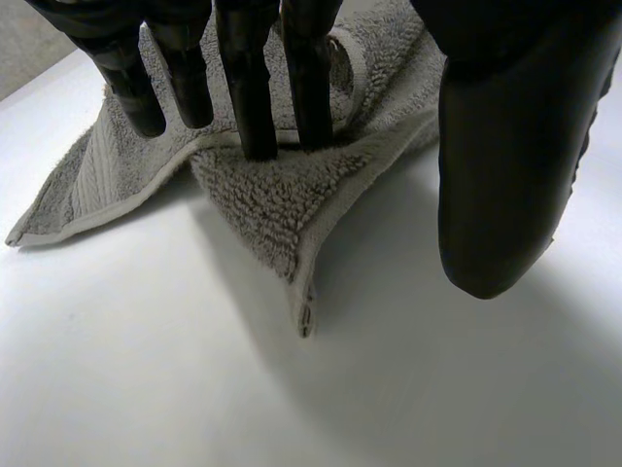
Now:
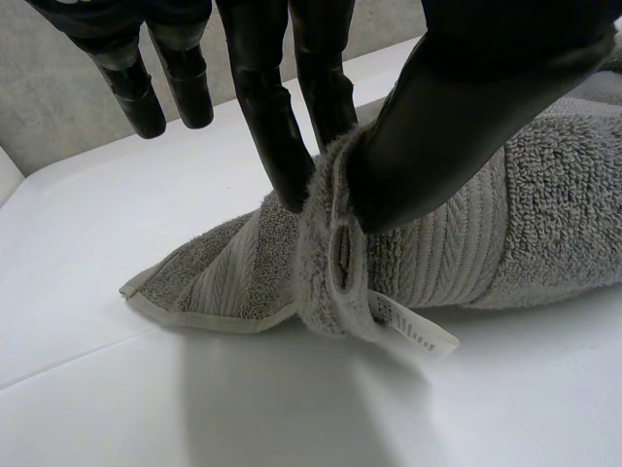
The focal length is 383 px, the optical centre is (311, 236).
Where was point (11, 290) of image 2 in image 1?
out of view
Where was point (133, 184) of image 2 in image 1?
[10, 134]
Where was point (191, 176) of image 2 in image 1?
[59, 110]
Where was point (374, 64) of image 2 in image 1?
out of view
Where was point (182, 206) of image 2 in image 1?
[47, 139]
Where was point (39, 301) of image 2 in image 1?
out of view
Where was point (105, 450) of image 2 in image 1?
out of view
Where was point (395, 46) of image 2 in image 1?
out of view
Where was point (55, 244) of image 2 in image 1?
out of view
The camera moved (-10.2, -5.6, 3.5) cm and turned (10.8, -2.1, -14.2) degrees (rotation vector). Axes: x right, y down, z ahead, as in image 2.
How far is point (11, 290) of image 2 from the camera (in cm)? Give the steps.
Same point in image 1: out of view, so can't triangulate
Depth by eye ≈ 32.6 cm
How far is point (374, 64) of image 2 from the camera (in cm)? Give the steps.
Same point in image 1: out of view, so can't triangulate
Depth by eye ≈ 66.3 cm
